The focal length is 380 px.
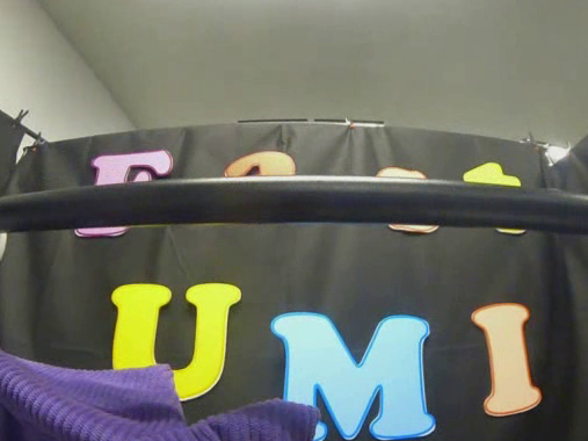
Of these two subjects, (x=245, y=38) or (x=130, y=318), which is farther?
(x=245, y=38)

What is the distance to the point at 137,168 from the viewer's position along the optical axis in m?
1.135

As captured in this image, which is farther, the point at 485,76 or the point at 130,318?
the point at 485,76

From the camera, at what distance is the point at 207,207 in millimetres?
127

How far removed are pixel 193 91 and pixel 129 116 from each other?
0.688 meters

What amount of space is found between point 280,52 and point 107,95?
137.7cm

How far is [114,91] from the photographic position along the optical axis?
258.9 centimetres

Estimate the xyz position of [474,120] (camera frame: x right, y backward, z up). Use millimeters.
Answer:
(1531, -2814, 1024)

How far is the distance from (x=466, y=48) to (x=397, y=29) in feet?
1.657

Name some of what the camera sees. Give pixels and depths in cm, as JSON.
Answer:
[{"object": "rail", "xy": [331, 202], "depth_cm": 12.6}]

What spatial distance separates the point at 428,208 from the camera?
4.92 inches

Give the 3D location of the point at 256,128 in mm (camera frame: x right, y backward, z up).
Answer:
(-123, -1264, 370)

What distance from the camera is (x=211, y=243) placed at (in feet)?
3.202

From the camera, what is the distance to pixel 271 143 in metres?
1.216

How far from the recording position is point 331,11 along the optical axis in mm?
1993

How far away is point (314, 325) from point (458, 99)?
260.6 cm

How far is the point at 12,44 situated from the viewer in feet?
4.458

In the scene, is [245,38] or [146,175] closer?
[146,175]
